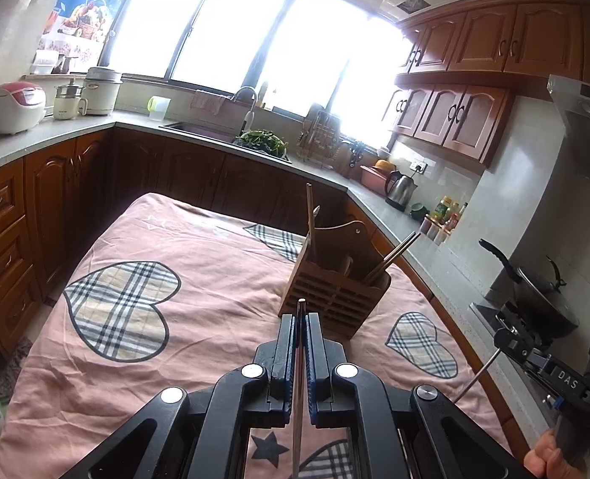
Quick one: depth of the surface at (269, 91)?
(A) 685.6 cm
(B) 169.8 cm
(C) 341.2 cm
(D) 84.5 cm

B

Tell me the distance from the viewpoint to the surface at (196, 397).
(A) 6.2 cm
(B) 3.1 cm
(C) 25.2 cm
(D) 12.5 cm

A

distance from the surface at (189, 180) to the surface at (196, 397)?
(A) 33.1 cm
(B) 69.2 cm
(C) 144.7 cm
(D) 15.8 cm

C

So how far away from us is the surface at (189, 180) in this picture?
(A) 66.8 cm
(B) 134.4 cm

B

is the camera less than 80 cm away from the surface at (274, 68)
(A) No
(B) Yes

A

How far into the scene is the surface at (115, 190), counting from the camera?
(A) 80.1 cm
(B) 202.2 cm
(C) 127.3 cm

C

